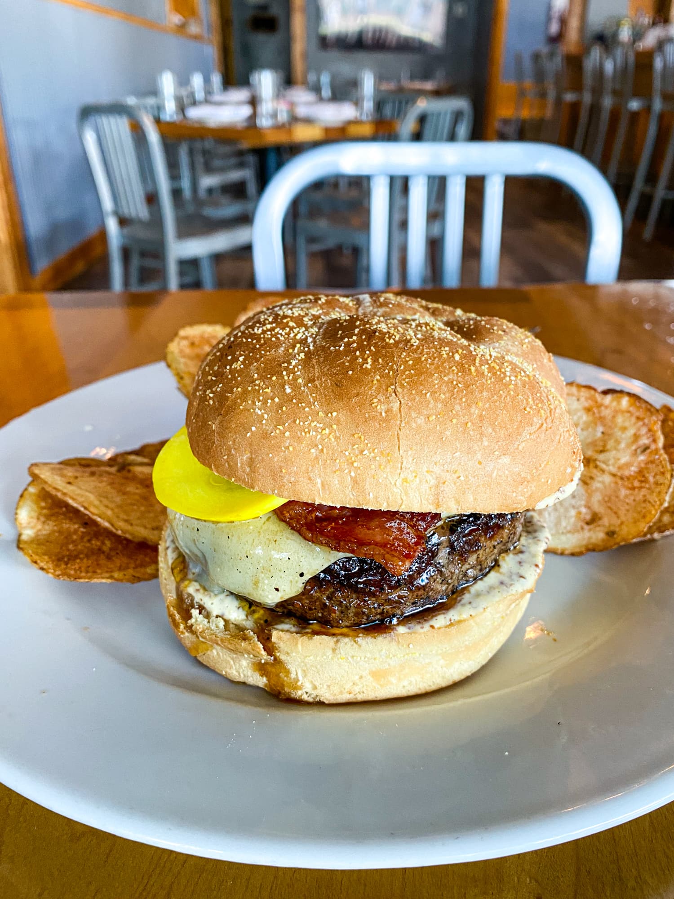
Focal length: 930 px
Let me know the depth of the bottom bun @ 358,651.
1) 26.4 cm 2) 16.2 cm
1
The top bun @ 383,406 — depth?
1) 52.1 cm 2) 25.3 cm
2
Along the viewing direction, how far away is the cheese slice @ 249,555?
1) 27.1 cm 2) 73.0 cm 3) 44.5 cm 4) 119.8 cm
1
please estimate depth for the beef patty @ 411,588
1) 27.2 cm 2) 40.6 cm
1
What depth would a depth sensor at the camera report for the burger?
1) 25.3 cm 2) 50.4 cm
1
So how far away from us is the spot at 112,513 in this picture?
1) 31.8 cm 2) 14.6 cm 3) 21.6 cm
1
Report the point-to-point distance between the beef patty @ 411,588 and the top bun @ 383,406.
1) 21.6 cm 2) 5.6 cm 3) 2.9 cm 4) 11.0 cm
2
